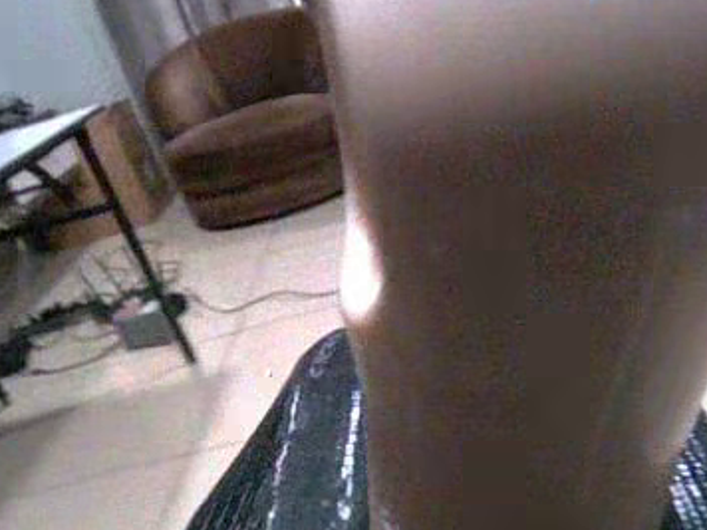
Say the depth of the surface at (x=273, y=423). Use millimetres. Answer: Approx. 71 mm.
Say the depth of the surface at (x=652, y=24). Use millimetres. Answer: Approx. 45 mm.
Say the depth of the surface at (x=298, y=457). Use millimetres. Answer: Approx. 62 mm.
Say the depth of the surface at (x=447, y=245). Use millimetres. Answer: Approx. 49 mm.
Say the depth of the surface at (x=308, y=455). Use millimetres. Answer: Approx. 62 mm.
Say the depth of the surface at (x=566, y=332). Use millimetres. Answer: Approx. 50 mm.
